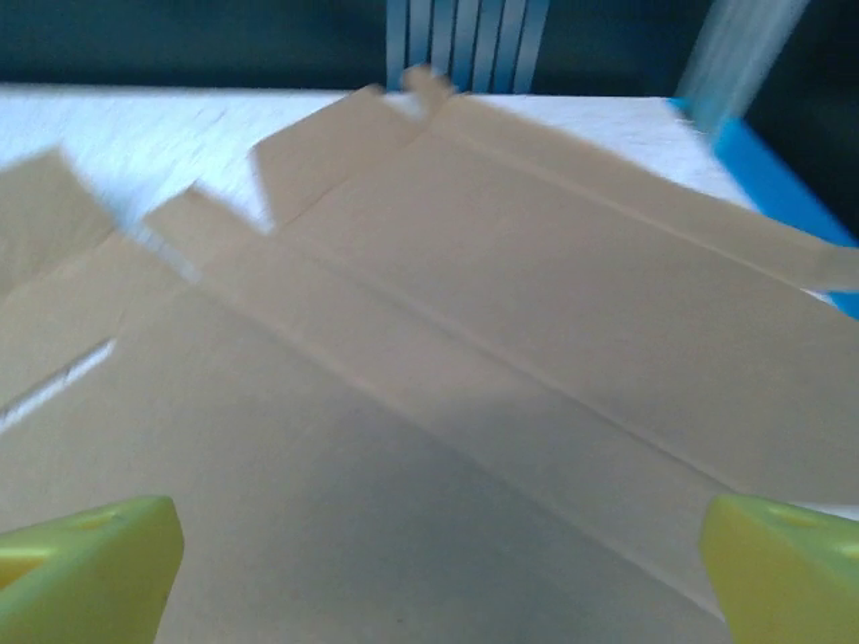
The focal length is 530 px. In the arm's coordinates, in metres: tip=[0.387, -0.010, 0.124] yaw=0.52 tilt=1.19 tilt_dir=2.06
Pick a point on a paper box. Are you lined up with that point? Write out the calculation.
Paper box: at (510, 337)
Where the gripper would land, going straight down: below the picture
Gap right in the picture ≈ 0.045 m
Gap up in the picture ≈ 0.138 m
Picture right, in the arm's axes = (cos(yaw), sin(yaw)) = (cos(0.52), sin(0.52)) = (0.868, 0.497)
Picture up, in the arm's axes = (-sin(yaw), cos(yaw)) = (-0.497, 0.868)
Move = gap right × picture right + gap up × picture up = 0.045 × (0.868, 0.497) + 0.138 × (-0.497, 0.868) = (-0.030, 0.142) m
Goal = tip + move = (0.387, -0.010) + (-0.030, 0.142) = (0.357, 0.132) m
Distance to move = √((-0.030)² + 0.142²) = 0.145 m
Lined up (within 0.02 m)? 0.145 ≥ 0.02, so no
